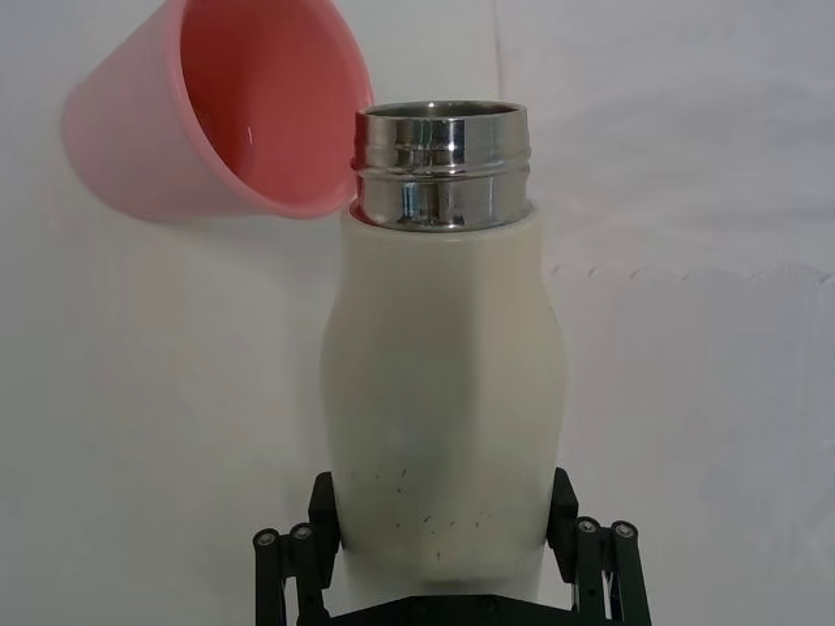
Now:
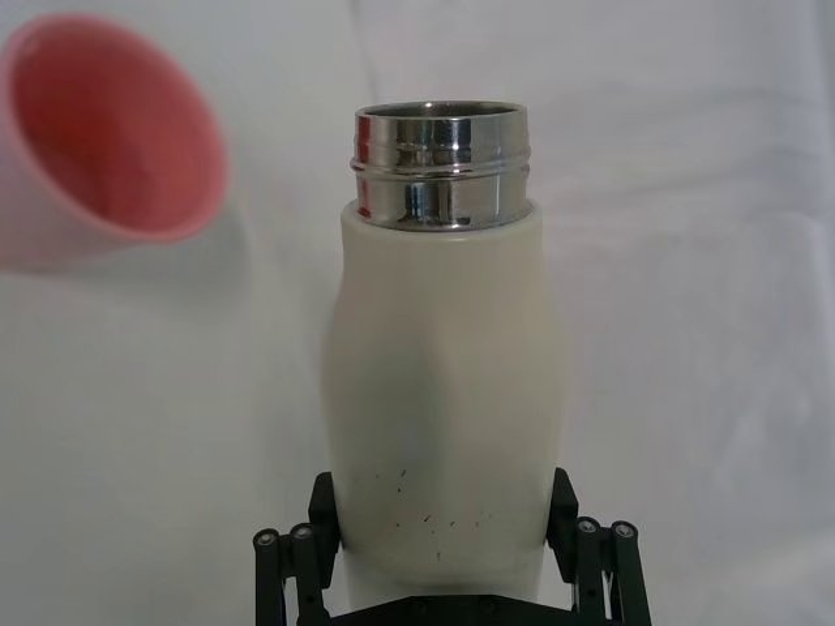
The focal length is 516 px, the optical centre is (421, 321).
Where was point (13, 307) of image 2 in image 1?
[129, 254]
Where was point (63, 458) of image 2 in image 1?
[157, 415]
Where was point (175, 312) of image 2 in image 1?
[278, 276]
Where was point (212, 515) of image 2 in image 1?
[284, 490]
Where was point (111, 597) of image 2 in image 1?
[184, 560]
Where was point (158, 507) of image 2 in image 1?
[237, 476]
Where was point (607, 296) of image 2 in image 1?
[720, 323]
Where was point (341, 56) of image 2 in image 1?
[472, 19]
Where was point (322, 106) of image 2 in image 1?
[447, 71]
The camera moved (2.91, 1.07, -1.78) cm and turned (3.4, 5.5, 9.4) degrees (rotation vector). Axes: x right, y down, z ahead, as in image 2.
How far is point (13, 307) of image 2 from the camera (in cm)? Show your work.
In image 1: (129, 254)
Lens distortion: small
Corrected for the turn = (129, 254) rotated by (-3.4, -5.5, -9.4) degrees = (56, 337)
Disparity in x = 56 - 13 = 43 px
Pixels from centre = 56 - 421 = -365 px
Depth = (focal length · move right - pixels from centre · move ahead) / disparity = (516 · 2.91 - (-365) · (-1.78)) / 43 = (1501.56 - 649.7) / 43 = 851.86 / 43 = 19.8 cm
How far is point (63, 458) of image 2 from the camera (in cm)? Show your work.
In image 1: (157, 415)
Lens distortion: small
Corrected for the turn = (157, 415) rotated by (-3.4, -5.5, -9.4) degrees = (110, 502)
Disparity in x = 110 - 63 = 47 px
Pixels from centre = 110 - 421 = -311 px
Depth = (focal length · move right - pixels from centre · move ahead) / disparity = (516 · 2.91 - (-311) · (-1.78)) / 47 = (1501.56 - 553.58) / 47 = 947.98 / 47 = 20.2 cm
